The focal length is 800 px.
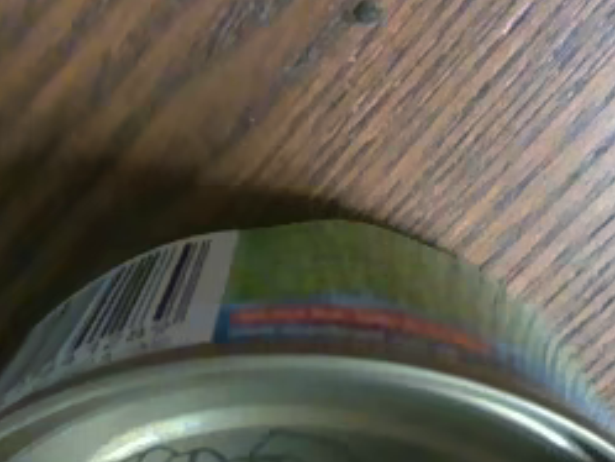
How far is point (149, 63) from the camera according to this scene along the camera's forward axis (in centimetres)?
8.1

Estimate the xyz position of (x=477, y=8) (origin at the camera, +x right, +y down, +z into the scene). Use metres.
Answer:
(0.017, -0.022, 0.078)

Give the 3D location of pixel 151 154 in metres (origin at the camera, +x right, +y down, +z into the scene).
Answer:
(-0.016, -0.008, 0.084)

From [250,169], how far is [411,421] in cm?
3.3

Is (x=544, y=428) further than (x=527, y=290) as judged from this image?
No

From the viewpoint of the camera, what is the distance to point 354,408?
0.205 ft

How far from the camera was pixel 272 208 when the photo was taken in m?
0.085

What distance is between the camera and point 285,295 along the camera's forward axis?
0.228 feet

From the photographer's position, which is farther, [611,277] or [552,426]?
[611,277]

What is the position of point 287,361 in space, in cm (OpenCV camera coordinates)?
(-0.2, 1.0, 6.1)

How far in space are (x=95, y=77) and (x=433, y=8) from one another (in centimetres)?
3.5

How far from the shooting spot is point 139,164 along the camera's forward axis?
0.084 meters

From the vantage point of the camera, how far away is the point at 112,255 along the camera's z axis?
8.7 centimetres

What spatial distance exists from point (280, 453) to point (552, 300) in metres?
0.040

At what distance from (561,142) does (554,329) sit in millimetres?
21

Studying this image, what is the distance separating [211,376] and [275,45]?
0.035 metres

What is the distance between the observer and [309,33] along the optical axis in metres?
0.080

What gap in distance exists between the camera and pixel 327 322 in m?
0.065

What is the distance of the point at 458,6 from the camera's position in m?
0.078
